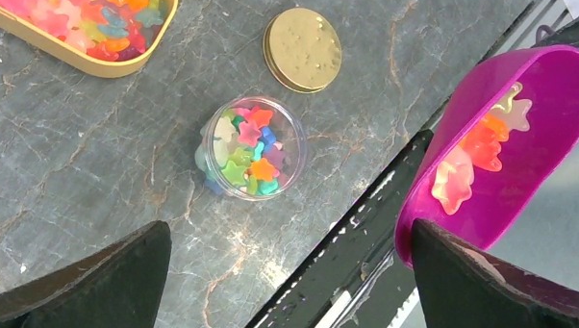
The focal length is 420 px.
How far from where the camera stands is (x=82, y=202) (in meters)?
0.32

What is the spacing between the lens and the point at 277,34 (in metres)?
0.40

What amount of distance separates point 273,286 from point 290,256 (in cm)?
3.2

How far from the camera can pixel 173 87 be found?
1.178ft

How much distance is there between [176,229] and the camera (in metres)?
0.35

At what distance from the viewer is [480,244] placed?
160 mm

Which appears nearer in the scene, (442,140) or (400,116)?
(442,140)

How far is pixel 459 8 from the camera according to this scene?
0.54 metres

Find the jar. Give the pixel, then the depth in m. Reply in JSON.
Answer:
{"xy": [201, 157], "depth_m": 0.341}

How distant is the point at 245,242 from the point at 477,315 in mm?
295

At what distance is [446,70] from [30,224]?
0.47 m

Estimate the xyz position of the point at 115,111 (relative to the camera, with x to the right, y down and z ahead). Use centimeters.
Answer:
(-13.9, -4.2, 33.5)

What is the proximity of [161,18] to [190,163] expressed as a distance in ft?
0.39

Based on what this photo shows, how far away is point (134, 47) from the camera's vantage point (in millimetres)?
322

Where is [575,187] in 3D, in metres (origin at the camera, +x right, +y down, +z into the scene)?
(0.433, 0.035, 0.618)

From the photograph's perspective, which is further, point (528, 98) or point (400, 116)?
point (400, 116)

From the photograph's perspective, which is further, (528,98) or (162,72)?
(162,72)

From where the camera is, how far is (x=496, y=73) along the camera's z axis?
0.526 ft
